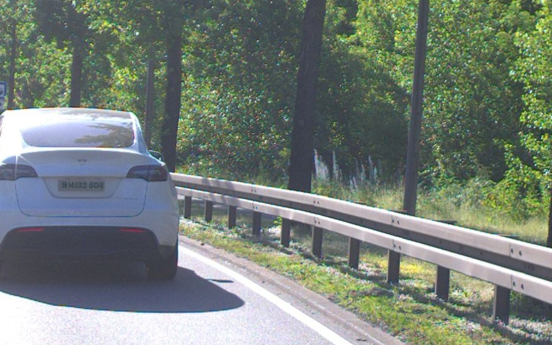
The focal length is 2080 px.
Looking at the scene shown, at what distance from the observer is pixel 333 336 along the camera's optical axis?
576 inches

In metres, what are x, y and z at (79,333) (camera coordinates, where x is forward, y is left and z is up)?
(14.58, 1.37, -1.12)

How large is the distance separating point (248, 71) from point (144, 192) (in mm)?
37720

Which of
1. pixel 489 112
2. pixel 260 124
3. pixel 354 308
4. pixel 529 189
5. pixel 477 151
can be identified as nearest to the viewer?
pixel 354 308

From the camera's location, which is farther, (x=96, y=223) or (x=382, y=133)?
(x=382, y=133)

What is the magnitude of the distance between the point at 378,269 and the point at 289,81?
35717 millimetres

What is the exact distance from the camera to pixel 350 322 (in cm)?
1571

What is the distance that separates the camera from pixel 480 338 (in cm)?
1356

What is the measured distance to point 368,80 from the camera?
177ft

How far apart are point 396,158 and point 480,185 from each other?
11491 mm

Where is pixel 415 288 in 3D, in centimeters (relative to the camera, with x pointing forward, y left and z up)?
(1793, -120, -99)

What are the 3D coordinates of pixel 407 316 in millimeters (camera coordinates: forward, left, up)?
(14905, -940, -1017)

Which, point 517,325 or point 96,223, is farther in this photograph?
point 96,223

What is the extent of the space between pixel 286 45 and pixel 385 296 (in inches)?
1496

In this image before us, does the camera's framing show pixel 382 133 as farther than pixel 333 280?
Yes

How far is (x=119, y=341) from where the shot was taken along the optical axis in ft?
46.4

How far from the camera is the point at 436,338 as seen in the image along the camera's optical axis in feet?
45.0

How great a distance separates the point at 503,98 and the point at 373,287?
26617 mm

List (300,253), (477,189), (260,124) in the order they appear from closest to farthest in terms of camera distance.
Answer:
1. (300,253)
2. (477,189)
3. (260,124)

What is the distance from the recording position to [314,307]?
1689 centimetres

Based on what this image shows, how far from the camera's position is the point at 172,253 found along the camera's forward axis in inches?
727

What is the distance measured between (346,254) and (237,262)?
1165 mm

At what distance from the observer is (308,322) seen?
51.6 ft
